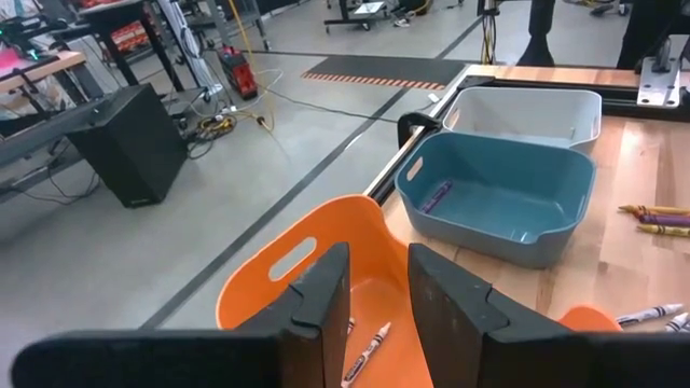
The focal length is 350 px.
Input: camera to the teal bin @ 498,202 distance pls
Report lengths in m. Reply in plain English.
Output: It's 0.48 m away.
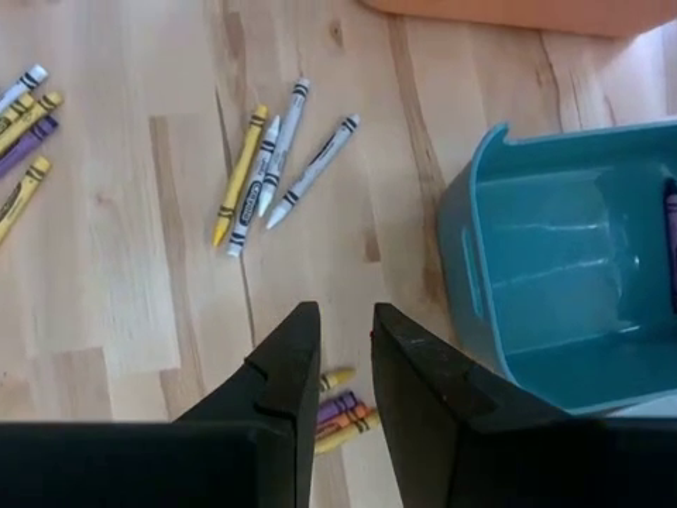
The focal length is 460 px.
Input: camera to the surface at 660,282 distance pls
Report lengths in m. Reply in plain English.
Output: It's 0.32 m away.
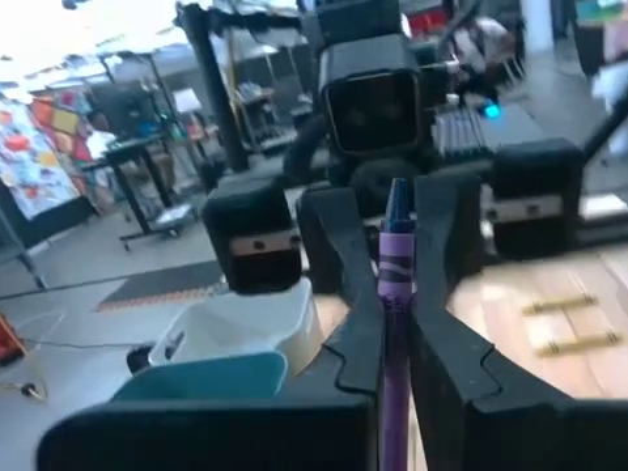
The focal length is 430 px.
Input: camera to the purple crayon @ 393,249 distance pls
Report lengths in m. Reply in plain English.
Output: It's 0.10 m away.
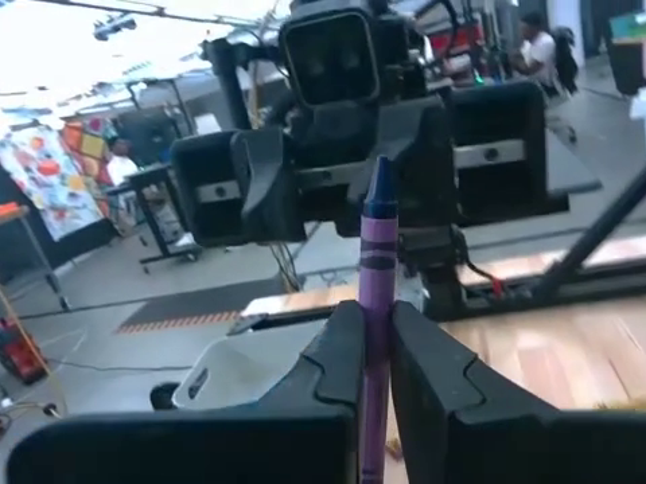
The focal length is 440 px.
Input: camera to the purple crayon @ 374,256 distance pls
Report lengths in m. Reply in plain English.
Output: It's 0.10 m away.
